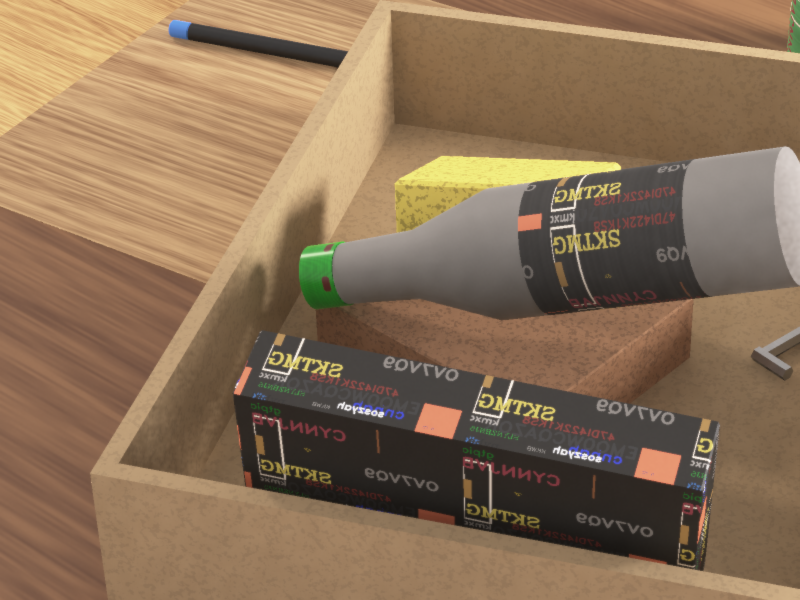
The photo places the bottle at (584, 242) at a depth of 98.4 centimeters.
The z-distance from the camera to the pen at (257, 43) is 133.5 centimeters.
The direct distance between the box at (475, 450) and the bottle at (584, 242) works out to 14.0 centimeters.
